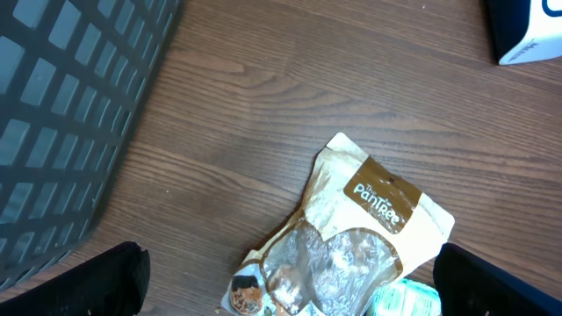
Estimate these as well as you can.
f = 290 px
Query: Moving the center of a region of interest from the white barcode scanner seen at (525, 20) over to the snack pouch seen at (367, 228), is the horizontal move to the left or right? Format: JSON
Result: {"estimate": "left"}
Query: If this photo were printed on clear film and viewed from the front, would the white barcode scanner seen at (525, 20) be on the right or left of the snack pouch seen at (367, 228)? Format: JSON
Result: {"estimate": "right"}
